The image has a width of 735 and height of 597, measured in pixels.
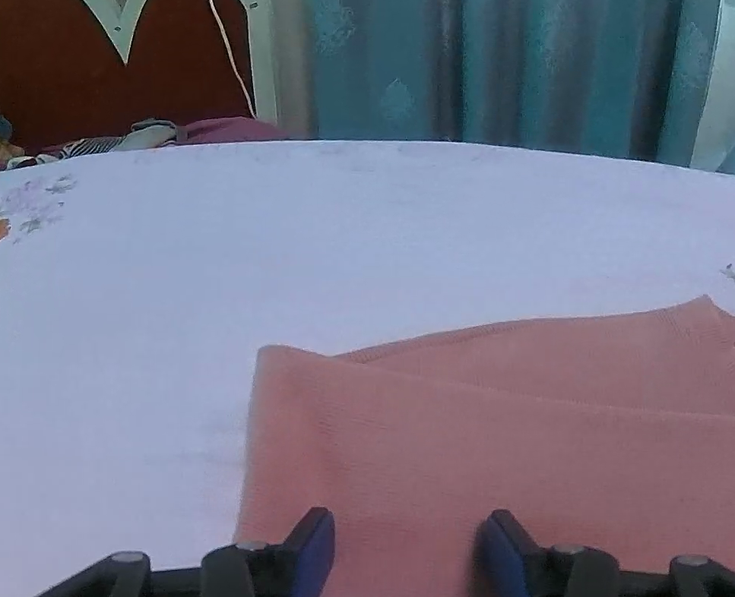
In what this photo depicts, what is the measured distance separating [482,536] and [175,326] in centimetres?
16.0

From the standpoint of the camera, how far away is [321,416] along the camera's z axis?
6.79 inches

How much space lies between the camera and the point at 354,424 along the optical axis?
0.169 m

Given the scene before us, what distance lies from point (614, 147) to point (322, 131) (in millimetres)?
629

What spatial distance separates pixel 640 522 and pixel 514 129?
1139mm

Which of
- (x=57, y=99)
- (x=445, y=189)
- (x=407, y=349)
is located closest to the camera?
(x=407, y=349)

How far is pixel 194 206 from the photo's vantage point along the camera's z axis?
339 millimetres

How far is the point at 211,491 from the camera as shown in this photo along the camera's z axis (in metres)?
0.163

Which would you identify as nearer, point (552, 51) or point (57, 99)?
point (552, 51)

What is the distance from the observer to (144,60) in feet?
3.965

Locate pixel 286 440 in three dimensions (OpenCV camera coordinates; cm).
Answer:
(-2.5, 4.2, 16.7)

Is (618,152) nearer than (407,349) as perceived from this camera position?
No

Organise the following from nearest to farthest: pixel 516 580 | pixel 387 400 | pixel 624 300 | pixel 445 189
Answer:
pixel 516 580 < pixel 387 400 < pixel 624 300 < pixel 445 189

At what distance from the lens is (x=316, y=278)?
26.1 cm

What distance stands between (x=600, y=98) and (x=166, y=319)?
109.1 centimetres

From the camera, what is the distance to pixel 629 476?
0.493 ft

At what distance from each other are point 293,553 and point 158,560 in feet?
0.207

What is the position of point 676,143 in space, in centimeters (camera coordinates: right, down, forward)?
(63.0, -34.8, 102.6)

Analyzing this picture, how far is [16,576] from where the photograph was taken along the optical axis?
0.441ft

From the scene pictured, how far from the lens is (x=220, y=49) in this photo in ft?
3.878

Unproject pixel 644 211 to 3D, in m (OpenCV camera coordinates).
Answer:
(0.166, -0.058, 0.313)

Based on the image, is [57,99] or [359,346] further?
[57,99]

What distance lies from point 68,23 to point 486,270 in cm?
142.0
